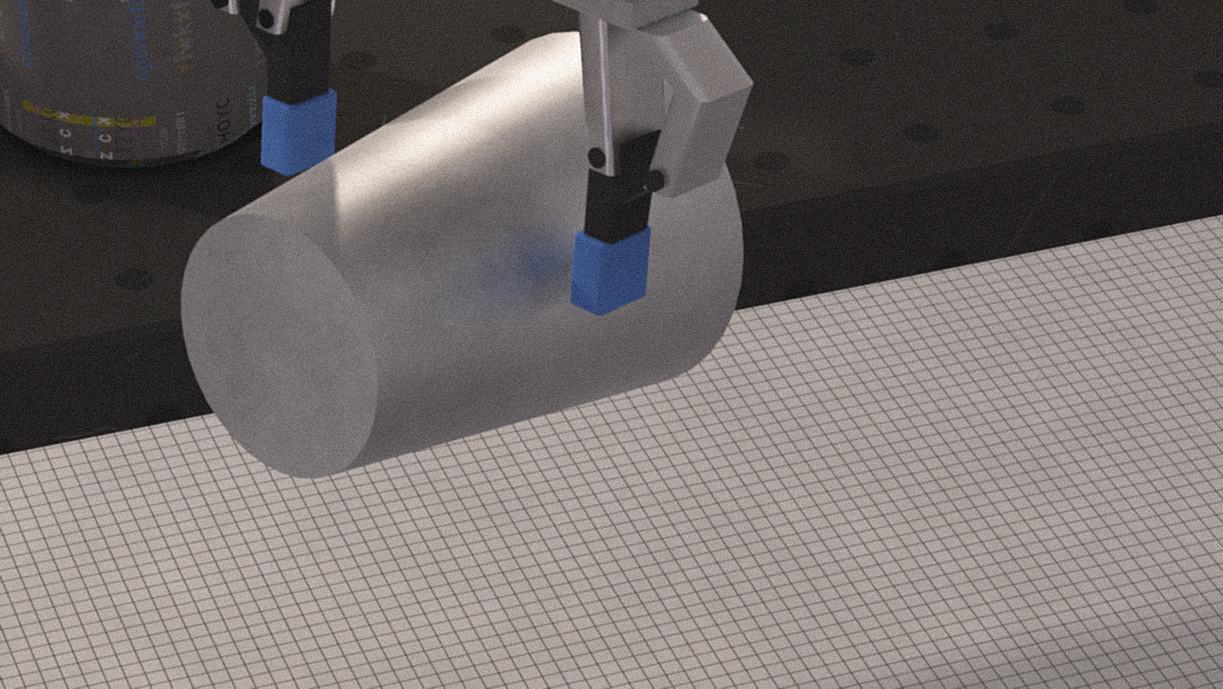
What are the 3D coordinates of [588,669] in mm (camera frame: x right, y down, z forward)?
(-13, 183, 2362)

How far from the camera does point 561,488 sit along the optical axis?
2.51 m

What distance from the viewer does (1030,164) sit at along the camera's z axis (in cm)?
109.1

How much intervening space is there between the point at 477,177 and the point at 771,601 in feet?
5.07

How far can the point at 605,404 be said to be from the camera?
258.0 centimetres

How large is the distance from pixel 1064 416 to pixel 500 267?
1724 millimetres

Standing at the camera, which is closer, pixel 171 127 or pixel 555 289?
pixel 555 289

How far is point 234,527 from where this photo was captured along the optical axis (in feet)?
8.10

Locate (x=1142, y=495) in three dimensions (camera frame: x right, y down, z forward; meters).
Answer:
(0.317, 0.090, 2.508)

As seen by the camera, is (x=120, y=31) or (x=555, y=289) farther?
(x=120, y=31)

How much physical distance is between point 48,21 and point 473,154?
0.667 feet

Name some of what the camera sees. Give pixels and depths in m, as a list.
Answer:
- cup [444,281]: 0.870 m

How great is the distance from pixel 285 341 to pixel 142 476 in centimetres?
165.1

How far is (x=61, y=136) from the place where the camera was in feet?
3.52

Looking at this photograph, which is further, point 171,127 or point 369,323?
point 171,127

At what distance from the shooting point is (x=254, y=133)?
1.10 m

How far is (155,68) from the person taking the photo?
1060mm

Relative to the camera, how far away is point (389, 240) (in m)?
0.87
